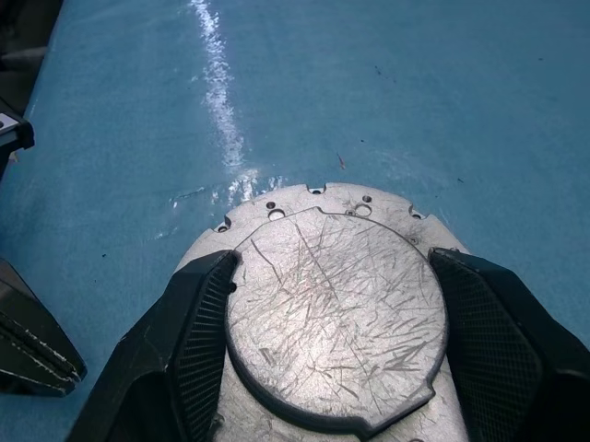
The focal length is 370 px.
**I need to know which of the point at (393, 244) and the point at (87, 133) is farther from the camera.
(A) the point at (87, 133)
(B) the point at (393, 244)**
A

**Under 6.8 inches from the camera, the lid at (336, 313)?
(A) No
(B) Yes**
B

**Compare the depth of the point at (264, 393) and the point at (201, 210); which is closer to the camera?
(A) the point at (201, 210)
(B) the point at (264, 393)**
B

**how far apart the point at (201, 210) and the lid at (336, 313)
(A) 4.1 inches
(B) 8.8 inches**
A

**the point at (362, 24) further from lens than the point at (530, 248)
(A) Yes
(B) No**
A

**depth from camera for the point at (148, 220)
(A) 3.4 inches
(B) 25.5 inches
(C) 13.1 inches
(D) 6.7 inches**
D

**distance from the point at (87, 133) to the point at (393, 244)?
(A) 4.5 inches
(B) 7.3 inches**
B

